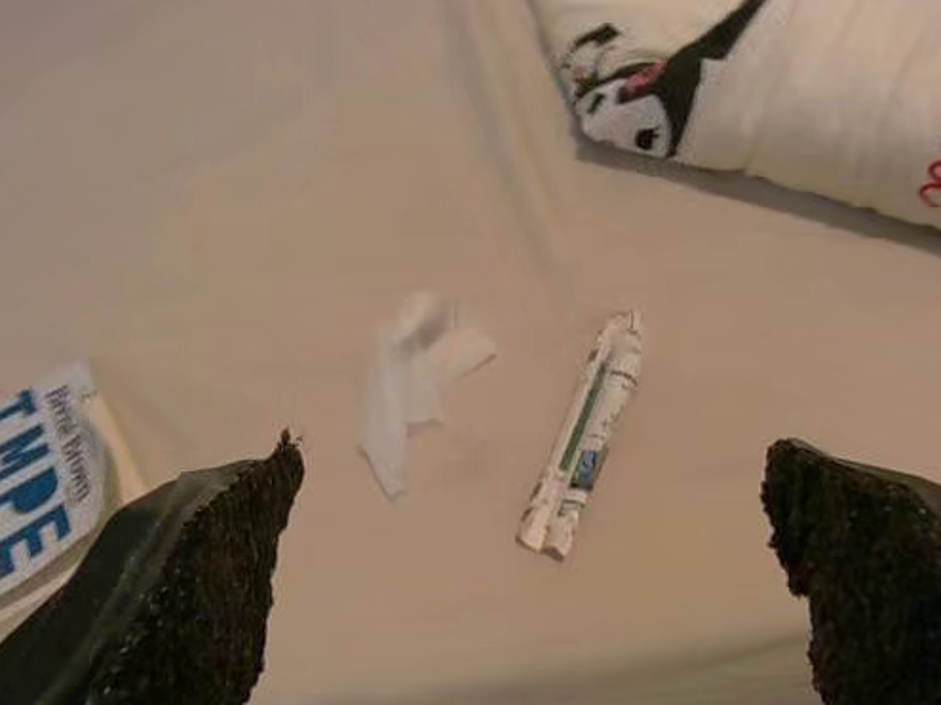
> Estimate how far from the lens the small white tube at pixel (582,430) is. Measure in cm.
About 40 cm.
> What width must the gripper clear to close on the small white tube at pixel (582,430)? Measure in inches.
About 1 in.
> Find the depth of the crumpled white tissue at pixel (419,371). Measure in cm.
About 43 cm.
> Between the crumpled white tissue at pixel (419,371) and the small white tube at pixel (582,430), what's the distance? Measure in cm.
About 10 cm.
